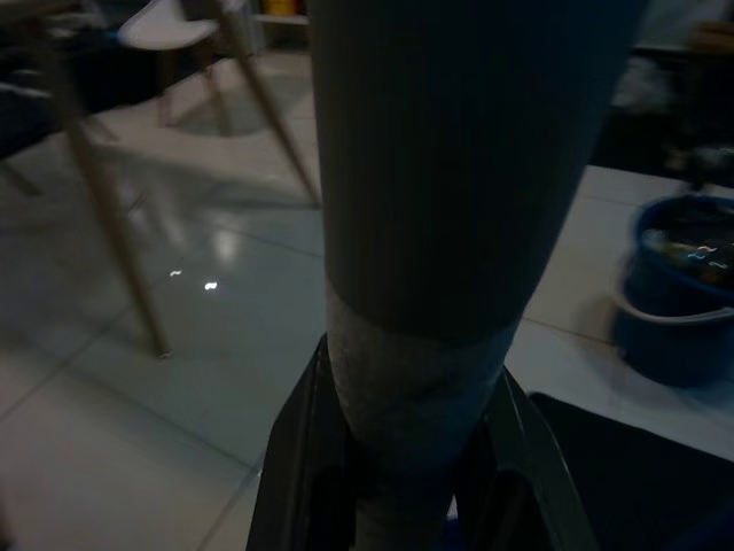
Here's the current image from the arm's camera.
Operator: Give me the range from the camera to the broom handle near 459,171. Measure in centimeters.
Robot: It's 5.1 cm away.
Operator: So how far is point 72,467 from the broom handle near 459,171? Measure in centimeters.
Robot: About 104.7 cm apart.
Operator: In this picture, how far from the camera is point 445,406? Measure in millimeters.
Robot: 60 mm, roughly.
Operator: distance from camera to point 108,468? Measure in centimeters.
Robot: Around 85.3 cm.
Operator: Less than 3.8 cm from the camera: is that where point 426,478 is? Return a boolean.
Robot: False
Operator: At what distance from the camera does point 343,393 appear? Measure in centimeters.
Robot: Roughly 6.5 cm.
